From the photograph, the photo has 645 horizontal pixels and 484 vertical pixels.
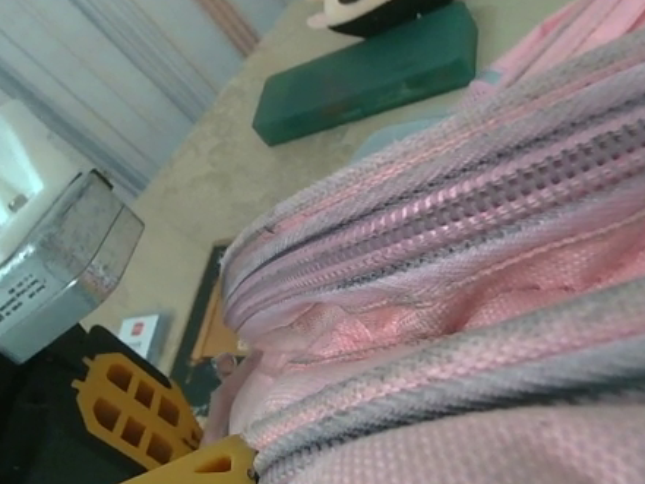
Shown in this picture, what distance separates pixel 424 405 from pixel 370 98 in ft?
1.382

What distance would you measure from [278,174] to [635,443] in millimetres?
465

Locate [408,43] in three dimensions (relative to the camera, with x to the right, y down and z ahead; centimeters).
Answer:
(6.8, -15.7, 45.9)

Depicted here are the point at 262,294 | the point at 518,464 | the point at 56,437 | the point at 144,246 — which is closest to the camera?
the point at 518,464

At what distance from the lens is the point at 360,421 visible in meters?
0.065

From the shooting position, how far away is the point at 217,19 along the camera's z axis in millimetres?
688

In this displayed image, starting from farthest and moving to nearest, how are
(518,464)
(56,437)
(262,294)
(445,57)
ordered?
(445,57)
(56,437)
(262,294)
(518,464)

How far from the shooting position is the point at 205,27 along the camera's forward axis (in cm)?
68.1

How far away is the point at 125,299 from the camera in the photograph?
0.532m

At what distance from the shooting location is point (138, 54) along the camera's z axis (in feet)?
2.103

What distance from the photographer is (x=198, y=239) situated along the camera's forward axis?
519mm

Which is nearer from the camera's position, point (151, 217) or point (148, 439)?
point (148, 439)

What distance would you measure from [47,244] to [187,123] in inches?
24.02

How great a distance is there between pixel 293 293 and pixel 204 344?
1.120 feet

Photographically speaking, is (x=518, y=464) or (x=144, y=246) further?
(x=144, y=246)

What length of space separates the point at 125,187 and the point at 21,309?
0.582 meters

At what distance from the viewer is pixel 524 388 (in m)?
0.059

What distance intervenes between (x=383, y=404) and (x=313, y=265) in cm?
4.0

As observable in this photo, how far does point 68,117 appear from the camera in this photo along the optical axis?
613mm

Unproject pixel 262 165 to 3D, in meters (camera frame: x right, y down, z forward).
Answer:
(-0.056, -0.070, 0.525)

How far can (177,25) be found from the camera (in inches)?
26.02

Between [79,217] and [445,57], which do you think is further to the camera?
[445,57]

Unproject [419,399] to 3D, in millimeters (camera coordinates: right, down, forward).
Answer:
(10, 17, 62)
